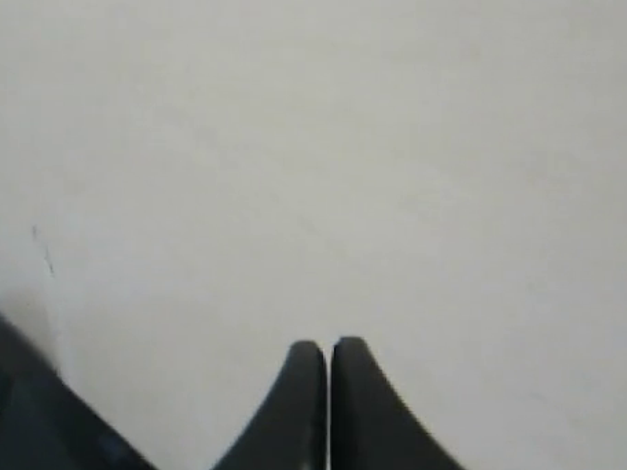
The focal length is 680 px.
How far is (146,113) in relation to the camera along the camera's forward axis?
0.375 meters

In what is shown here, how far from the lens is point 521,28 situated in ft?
0.738

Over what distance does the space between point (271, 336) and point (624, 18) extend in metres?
0.201

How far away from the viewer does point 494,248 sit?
24.2 cm

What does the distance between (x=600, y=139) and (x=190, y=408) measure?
25.5 cm

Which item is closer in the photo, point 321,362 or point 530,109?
point 321,362

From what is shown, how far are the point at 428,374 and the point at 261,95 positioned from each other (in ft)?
0.477

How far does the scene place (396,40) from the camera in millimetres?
259

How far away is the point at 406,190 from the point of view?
26.5cm

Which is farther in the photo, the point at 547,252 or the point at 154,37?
the point at 154,37

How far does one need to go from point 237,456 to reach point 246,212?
0.823 ft

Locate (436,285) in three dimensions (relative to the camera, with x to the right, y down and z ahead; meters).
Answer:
(0.047, 0.019, 0.260)

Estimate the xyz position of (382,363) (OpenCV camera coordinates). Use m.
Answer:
(0.029, 0.053, 0.280)

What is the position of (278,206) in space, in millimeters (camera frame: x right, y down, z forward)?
(-16, -13, 314)

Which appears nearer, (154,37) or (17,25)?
(154,37)

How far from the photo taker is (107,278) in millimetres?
418

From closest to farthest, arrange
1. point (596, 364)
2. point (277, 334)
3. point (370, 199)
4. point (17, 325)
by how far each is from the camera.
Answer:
point (596, 364), point (370, 199), point (277, 334), point (17, 325)

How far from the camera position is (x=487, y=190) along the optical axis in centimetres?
24.1

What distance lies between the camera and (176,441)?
381 mm

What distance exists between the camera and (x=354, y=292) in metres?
0.287

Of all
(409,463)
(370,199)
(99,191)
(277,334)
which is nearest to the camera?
(409,463)

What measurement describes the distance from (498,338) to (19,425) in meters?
0.358

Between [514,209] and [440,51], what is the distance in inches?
2.53
